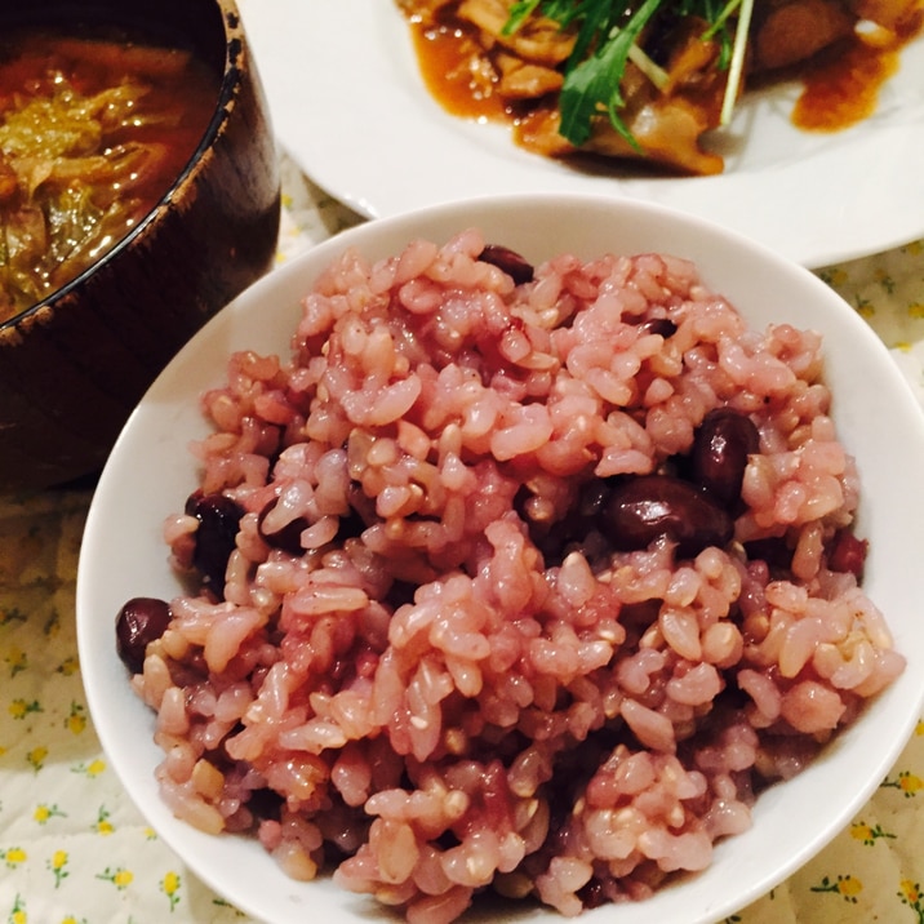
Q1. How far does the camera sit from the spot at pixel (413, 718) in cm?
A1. 17.7cm

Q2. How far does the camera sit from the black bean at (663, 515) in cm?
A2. 18.8cm

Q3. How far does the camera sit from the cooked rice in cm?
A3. 18.3cm

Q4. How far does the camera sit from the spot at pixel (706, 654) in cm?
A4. 18.4cm

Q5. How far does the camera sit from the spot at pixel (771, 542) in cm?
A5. 20.1cm

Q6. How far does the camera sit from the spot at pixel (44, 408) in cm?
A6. 21.3cm

